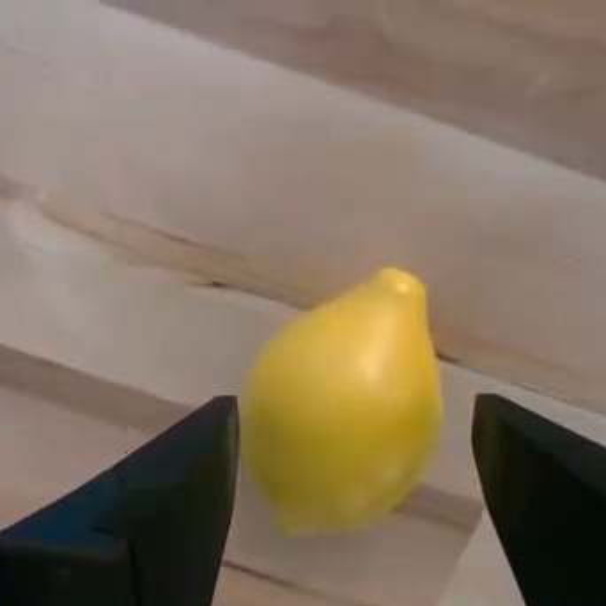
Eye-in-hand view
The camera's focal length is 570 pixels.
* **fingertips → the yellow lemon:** 9 mm
